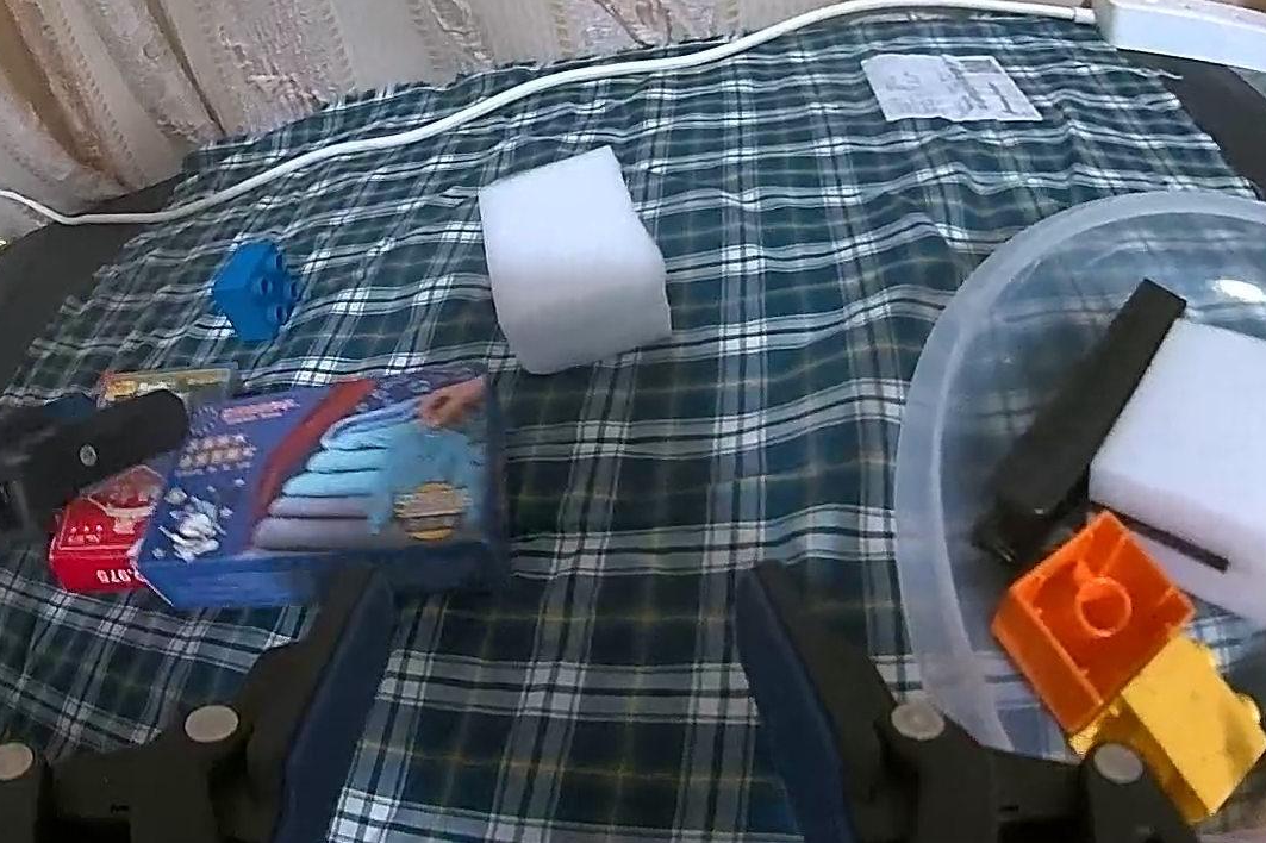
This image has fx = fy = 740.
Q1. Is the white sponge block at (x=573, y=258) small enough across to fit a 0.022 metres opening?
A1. no

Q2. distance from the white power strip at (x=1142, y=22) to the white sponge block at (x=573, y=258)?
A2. around 0.374 metres

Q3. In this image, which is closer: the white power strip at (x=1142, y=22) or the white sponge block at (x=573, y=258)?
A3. the white sponge block

